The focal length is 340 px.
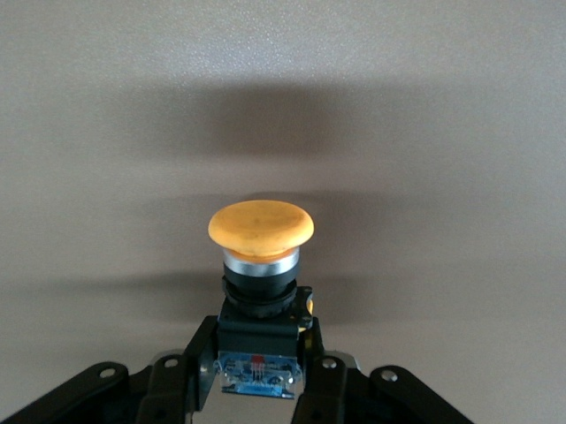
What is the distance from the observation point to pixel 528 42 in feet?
0.457

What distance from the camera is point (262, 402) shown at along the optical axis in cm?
20.4

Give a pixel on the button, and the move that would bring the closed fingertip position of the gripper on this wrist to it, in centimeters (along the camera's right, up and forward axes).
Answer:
(261, 264), offset (0.2, 4.1, -3.9)

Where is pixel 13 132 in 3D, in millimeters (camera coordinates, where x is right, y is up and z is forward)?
(-120, 36, 150)

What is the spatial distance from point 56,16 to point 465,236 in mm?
204

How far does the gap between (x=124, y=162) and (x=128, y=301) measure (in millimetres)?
75

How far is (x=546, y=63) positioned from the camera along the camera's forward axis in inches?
5.58

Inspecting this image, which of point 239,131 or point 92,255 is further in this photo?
point 92,255

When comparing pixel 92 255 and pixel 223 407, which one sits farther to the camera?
pixel 223 407

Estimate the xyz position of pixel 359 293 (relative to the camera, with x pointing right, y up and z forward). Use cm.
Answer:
(3.9, -4.2, 17.9)

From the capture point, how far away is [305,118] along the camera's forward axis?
5.86 inches

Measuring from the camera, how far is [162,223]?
0.542 feet

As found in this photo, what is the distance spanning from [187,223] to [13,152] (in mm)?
83

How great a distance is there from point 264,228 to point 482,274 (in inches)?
4.85

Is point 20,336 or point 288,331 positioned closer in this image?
point 288,331

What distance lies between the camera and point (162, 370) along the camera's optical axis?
4.45 inches

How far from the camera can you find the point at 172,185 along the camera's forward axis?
0.159 meters

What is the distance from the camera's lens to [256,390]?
144 millimetres
